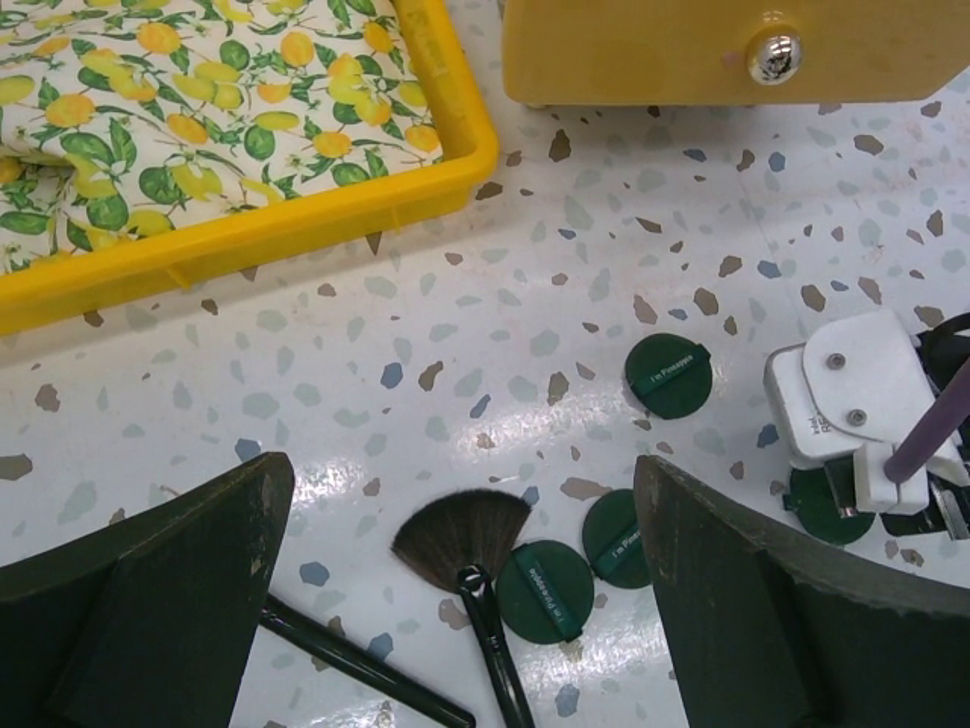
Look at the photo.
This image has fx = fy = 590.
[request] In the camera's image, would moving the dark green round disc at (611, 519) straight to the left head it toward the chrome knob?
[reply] No.
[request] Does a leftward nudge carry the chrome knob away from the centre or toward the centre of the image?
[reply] Toward the centre.
